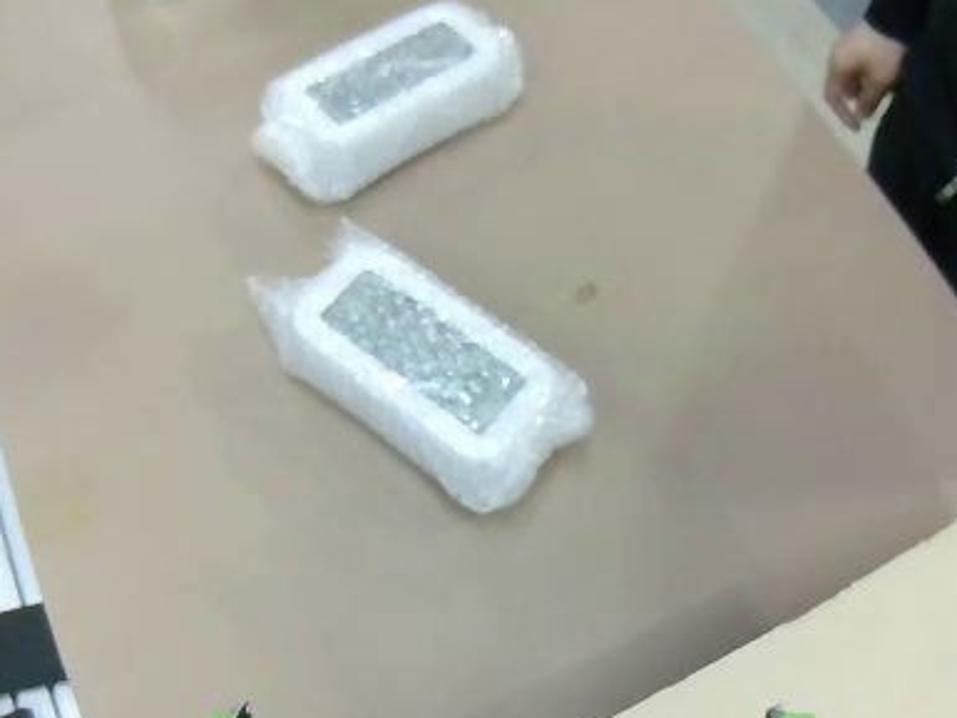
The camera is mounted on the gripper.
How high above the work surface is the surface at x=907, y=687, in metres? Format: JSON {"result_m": 0.119}
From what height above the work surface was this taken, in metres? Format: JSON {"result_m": 0.459}
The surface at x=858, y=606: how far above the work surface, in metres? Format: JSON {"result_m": 0.125}
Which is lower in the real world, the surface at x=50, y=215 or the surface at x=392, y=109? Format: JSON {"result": "surface at x=50, y=215"}
